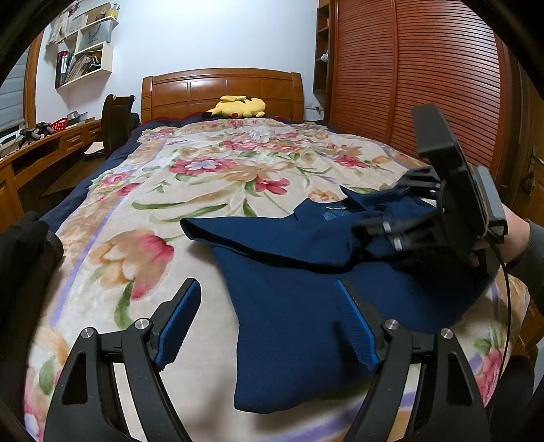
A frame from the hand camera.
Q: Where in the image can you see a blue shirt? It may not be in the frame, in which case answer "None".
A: <306, 306>
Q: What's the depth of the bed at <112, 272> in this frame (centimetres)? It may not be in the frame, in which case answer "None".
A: 23.5 centimeters
